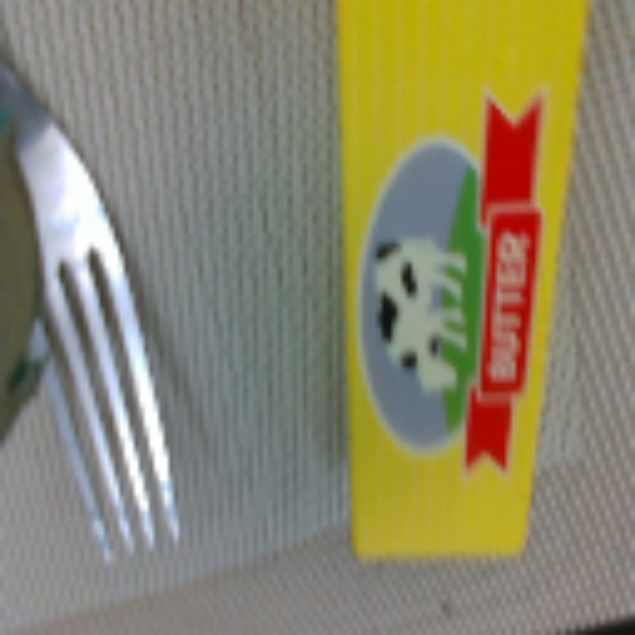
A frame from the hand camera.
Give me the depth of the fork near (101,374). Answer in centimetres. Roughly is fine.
roughly 14 centimetres
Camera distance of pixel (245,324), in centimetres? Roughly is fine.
roughly 13 centimetres
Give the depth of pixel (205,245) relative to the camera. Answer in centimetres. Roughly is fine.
roughly 13 centimetres
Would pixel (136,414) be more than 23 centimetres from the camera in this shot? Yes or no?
no
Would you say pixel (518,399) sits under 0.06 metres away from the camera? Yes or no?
no
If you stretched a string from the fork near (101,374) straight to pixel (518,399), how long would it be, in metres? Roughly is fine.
roughly 0.09 metres
